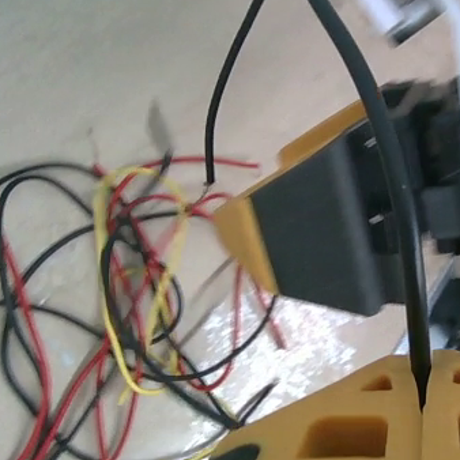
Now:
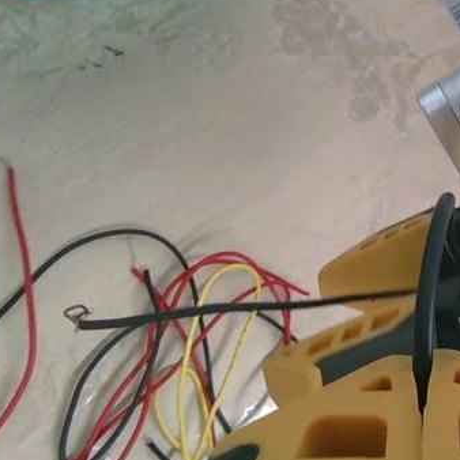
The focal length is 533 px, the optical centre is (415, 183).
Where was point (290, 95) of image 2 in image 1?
out of view
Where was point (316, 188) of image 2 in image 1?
[276, 87]
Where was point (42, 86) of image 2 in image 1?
out of view
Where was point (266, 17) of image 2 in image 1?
out of view
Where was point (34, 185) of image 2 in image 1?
out of view
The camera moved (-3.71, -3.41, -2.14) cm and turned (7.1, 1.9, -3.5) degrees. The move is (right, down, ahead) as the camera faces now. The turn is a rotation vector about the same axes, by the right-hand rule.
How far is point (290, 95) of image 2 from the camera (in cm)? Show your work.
Match in image 1: out of view, so can't triangulate
Depth by eye ≈ 44.1 cm
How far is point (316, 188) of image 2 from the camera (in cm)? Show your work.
Match in image 1: (276, 87)
Lens distortion: small
With the camera's turn undone = (276, 87) rotated by (-7.1, -1.9, 3.5) degrees = (263, 145)
Shift in x = 263 - 316 = -53 px
Pixels from centre = 263 - 415 = -152 px
Depth = (focal length * move right - pixels from centre * move ahead) / shift = (533 * (-3.71) - (-152) * (-2.14)) / (-53) = (-1977.43 - 325.28) / (-53) = -2302.71 / (-53) = 43.4 cm
